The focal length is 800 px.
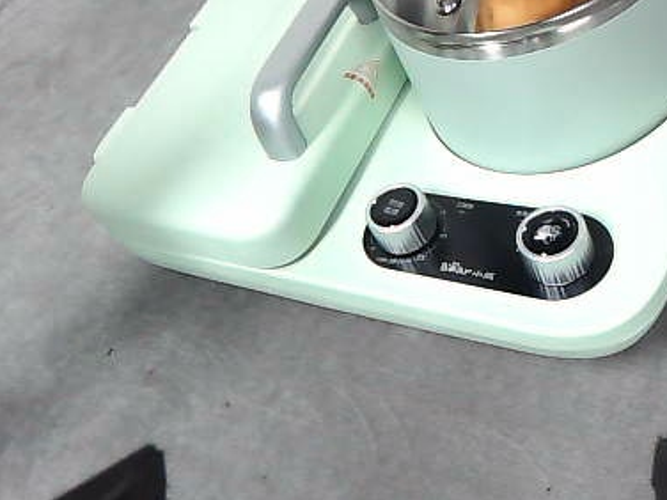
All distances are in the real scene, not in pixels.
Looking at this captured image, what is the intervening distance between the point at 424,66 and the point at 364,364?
168 mm

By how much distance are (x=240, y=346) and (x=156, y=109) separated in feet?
0.525

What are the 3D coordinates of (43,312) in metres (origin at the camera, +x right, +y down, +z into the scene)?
(-0.204, 0.045, 0.589)

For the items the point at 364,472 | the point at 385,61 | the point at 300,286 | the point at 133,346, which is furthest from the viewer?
the point at 133,346

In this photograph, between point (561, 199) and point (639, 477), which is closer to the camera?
point (639, 477)

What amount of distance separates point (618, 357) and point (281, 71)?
22.9 cm

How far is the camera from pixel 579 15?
332 mm

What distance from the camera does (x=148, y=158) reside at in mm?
494

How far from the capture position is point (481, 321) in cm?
37.4

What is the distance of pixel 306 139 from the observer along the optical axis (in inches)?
17.28

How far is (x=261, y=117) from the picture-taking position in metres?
0.427

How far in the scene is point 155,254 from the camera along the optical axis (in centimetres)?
50.1

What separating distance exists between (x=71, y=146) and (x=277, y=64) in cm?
33.0

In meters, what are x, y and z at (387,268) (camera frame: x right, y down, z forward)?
(0.028, 0.010, 0.411)

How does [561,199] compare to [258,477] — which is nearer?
[561,199]

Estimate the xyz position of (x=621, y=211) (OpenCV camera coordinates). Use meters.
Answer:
(0.137, -0.018, 0.372)

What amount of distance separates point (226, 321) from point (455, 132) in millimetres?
195

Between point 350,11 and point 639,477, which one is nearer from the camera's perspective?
point 639,477

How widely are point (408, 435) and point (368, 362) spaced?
0.176 feet

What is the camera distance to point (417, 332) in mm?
447

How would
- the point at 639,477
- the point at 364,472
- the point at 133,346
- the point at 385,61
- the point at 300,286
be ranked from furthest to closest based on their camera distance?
the point at 133,346
the point at 385,61
the point at 300,286
the point at 364,472
the point at 639,477

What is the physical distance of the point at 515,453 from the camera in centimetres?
38.1

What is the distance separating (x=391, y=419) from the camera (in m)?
0.421
